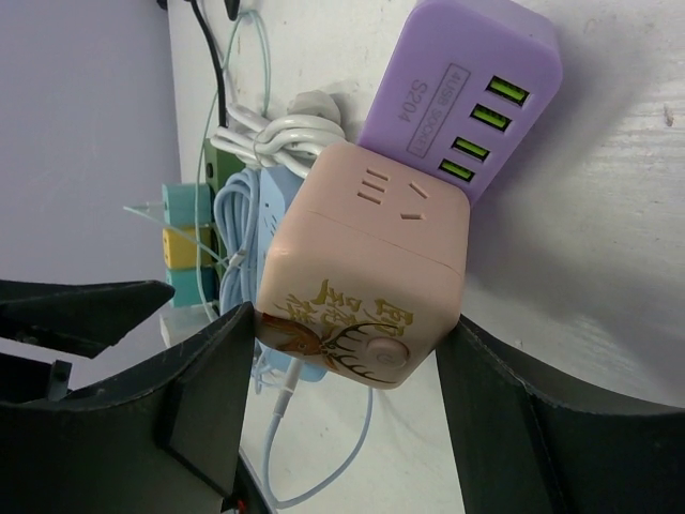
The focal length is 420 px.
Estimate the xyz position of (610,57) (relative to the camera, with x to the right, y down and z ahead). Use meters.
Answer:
(0.082, -0.065, 0.131)

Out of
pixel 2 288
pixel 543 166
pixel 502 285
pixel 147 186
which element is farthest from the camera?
pixel 147 186

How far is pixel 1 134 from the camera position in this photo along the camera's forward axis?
23.03 inches

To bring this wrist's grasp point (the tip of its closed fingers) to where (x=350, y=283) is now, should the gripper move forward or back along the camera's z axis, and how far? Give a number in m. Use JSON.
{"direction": "back", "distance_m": 0.035}

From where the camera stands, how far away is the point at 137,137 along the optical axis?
2.206 feet

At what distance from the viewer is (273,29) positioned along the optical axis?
32.9 centimetres

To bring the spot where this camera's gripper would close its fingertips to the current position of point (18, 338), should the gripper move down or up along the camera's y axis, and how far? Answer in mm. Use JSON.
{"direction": "down", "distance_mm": 20}

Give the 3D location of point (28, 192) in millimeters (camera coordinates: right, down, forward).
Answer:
(-479, -106, 617)

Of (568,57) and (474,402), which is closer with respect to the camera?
(474,402)

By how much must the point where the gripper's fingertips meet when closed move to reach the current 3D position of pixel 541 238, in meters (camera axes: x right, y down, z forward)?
(0.074, -0.028, 0.011)

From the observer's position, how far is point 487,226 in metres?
0.18

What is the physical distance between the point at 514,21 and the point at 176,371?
12.6cm

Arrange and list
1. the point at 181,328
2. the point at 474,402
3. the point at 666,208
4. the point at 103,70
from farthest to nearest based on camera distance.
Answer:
the point at 103,70 → the point at 181,328 → the point at 666,208 → the point at 474,402

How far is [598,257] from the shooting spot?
0.14 metres

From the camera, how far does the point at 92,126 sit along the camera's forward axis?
63.7cm

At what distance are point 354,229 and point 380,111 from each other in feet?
0.15

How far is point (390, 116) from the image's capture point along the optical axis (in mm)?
138

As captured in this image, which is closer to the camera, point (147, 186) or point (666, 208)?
point (666, 208)

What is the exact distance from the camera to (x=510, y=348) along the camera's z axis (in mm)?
101

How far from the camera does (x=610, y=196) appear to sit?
0.14m

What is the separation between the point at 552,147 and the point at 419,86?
0.191ft

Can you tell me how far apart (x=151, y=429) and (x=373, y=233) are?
7.5 cm

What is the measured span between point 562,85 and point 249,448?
543mm

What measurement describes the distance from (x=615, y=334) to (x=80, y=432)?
15.3 cm

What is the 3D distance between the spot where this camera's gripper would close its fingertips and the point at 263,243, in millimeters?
170

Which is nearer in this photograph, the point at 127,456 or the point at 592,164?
the point at 127,456

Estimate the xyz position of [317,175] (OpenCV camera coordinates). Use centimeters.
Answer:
(-1.1, -2.8, 13.5)
